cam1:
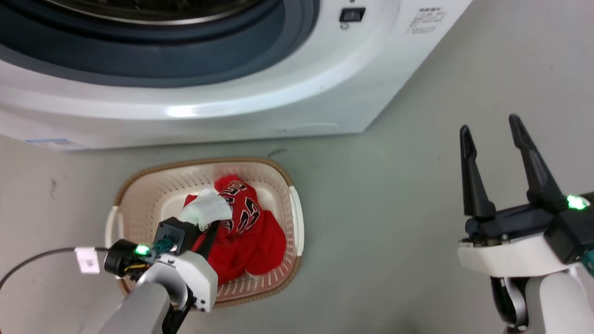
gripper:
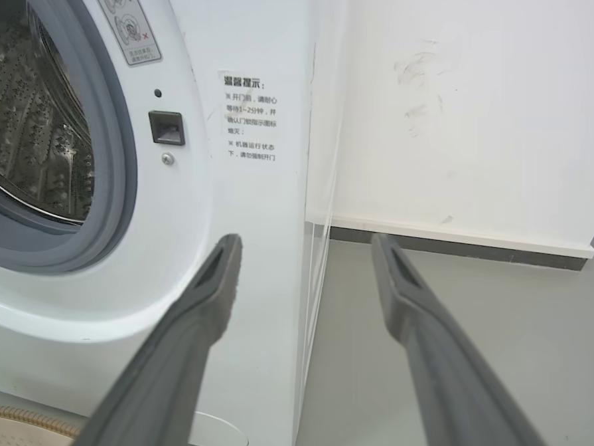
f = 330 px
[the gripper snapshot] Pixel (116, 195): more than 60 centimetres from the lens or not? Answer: No.
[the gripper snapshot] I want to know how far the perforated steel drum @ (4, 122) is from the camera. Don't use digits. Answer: Fifty-four centimetres.
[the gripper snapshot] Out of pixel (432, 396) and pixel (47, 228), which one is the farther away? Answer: Pixel (47, 228).
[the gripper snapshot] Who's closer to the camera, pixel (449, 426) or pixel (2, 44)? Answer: Pixel (449, 426).
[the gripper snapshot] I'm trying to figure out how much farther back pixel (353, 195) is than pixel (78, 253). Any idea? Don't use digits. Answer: Fifty-six centimetres.
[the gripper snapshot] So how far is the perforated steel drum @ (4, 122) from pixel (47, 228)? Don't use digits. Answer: Twenty-nine centimetres.
